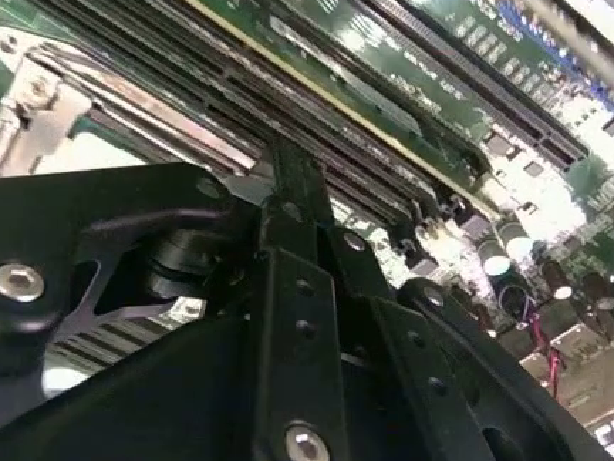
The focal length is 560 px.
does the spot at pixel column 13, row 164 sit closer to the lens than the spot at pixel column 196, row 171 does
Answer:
no
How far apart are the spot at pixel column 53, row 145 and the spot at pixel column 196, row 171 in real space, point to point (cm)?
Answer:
A string stretched from the spot at pixel column 53, row 145 to the spot at pixel column 196, row 171 would measure 7.2 centimeters.
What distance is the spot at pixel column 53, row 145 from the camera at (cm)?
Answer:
The camera is separated from the spot at pixel column 53, row 145 by 16.0 centimeters.
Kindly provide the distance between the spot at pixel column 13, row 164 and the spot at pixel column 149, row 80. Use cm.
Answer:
The spot at pixel column 13, row 164 and the spot at pixel column 149, row 80 sit about 5.2 centimeters from each other.
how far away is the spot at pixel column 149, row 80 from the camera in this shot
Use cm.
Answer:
The estimated depth of the spot at pixel column 149, row 80 from the camera is 15.5 centimeters.
